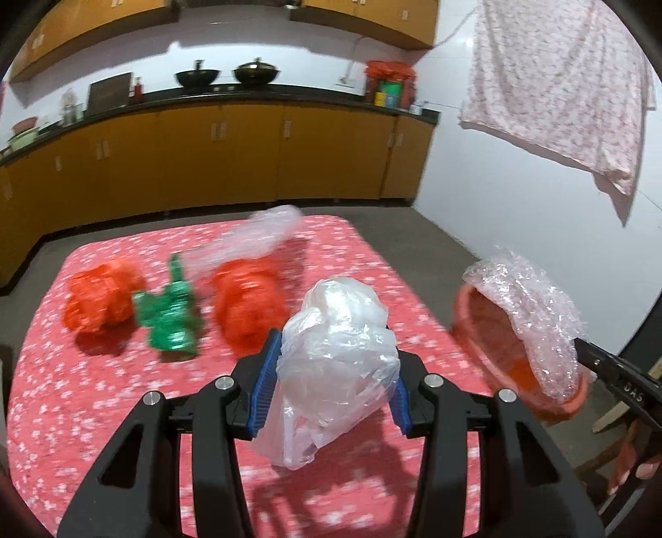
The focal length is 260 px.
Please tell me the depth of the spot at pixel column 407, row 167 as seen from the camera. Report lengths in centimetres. Estimated at 179.2 centimetres.
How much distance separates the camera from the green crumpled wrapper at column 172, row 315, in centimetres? About 19.9 centimetres.
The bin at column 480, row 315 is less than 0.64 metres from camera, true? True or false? true
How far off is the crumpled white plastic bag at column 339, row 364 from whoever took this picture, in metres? Approximately 0.089 metres.
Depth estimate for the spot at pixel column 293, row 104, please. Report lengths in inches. 49.9 inches, roughly.
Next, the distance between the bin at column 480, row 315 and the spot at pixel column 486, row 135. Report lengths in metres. roughly 1.456 metres
